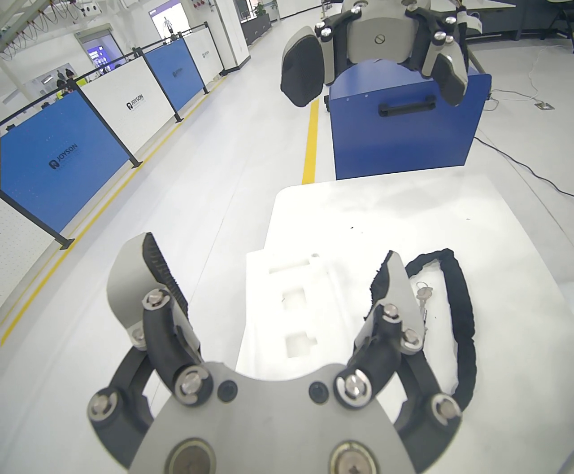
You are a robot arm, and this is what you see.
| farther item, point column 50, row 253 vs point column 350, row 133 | Point column 50, row 253 |
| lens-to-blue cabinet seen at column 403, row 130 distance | 2.0 feet |
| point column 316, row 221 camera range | 2.0 feet |
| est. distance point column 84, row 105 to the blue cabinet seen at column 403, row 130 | 11.1 feet |
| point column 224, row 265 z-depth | 4.6 feet |
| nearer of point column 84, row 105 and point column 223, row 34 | Point column 84, row 105 |
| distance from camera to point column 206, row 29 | 14.5 feet |
